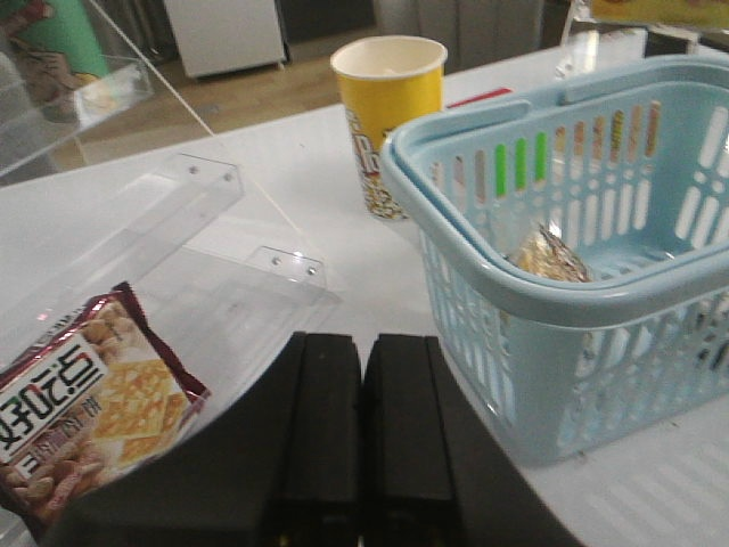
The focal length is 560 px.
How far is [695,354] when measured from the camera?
369 mm

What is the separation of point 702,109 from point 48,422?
551 millimetres

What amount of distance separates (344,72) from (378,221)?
0.593 feet

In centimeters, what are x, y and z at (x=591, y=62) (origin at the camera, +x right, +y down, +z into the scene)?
(28.9, -23.8, 71.9)

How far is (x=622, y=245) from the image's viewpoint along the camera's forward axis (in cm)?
55.6

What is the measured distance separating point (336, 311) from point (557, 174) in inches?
9.42

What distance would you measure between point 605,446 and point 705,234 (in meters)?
0.232

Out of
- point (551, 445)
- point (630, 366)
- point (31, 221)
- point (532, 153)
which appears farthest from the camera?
point (31, 221)

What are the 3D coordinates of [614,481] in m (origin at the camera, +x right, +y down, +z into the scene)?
(0.170, 0.159, 0.384)

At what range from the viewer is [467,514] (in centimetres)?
6.7

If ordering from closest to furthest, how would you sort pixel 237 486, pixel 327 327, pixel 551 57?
pixel 237 486, pixel 327 327, pixel 551 57

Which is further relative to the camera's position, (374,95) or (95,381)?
(374,95)

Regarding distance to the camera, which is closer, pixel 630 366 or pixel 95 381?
pixel 630 366

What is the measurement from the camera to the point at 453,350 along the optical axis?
0.467 meters

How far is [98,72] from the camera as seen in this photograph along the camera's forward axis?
47.2 cm

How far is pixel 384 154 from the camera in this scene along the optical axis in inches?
15.57

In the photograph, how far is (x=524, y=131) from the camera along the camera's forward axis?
45.6 centimetres

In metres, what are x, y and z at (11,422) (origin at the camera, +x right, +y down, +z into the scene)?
(-0.212, 0.104, 0.337)

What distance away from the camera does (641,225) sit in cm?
55.3

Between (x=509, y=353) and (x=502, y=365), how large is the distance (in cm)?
2.2

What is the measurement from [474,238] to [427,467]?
0.781ft

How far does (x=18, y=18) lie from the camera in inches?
16.63

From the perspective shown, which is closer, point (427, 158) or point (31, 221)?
point (427, 158)
